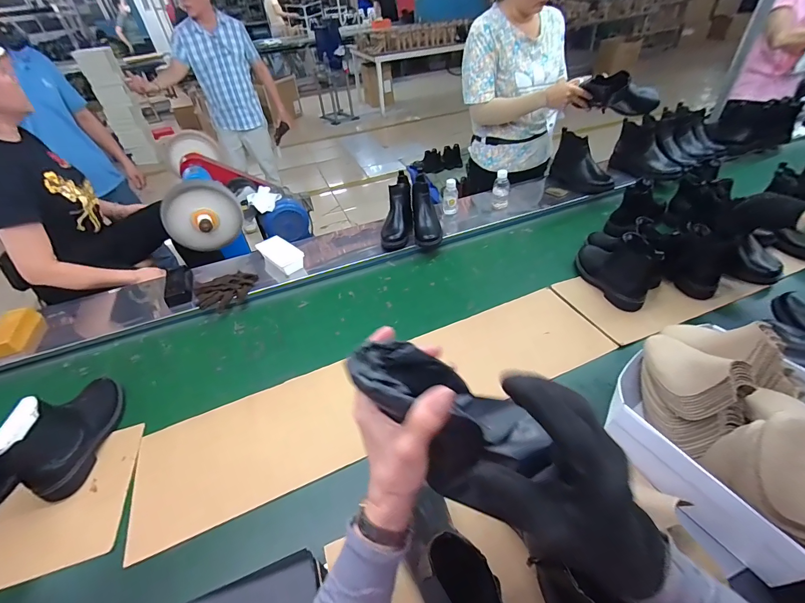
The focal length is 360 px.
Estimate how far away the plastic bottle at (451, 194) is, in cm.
126.8
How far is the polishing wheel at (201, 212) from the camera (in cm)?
129.8
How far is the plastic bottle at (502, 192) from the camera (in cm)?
125.9
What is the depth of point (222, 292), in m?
1.02
